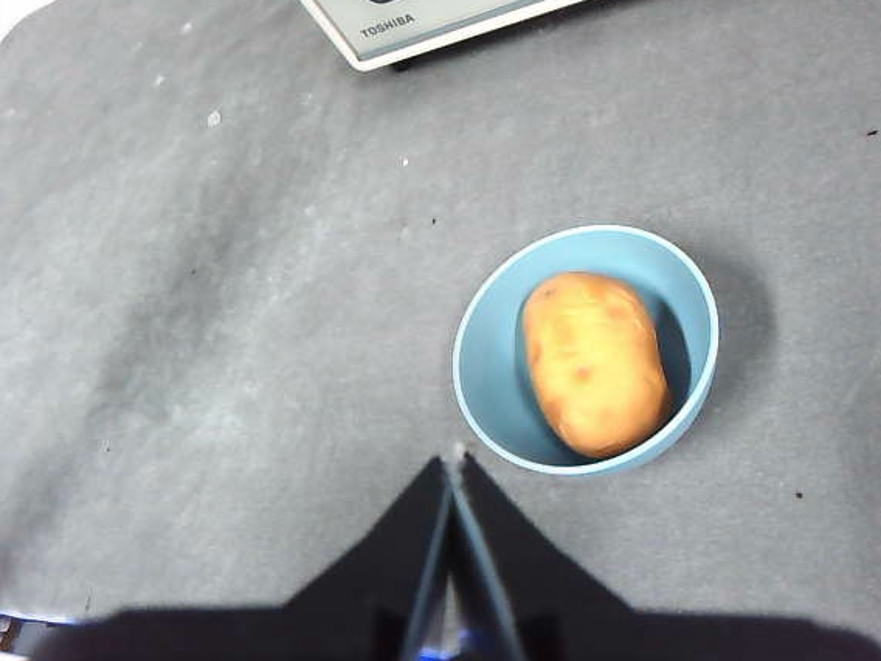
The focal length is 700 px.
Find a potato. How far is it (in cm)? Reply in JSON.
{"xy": [594, 365], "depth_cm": 29.6}
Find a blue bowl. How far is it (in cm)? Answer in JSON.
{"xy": [490, 374], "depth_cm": 34.3}
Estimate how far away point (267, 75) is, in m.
0.623
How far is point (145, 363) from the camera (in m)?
0.526
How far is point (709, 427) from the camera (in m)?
0.321
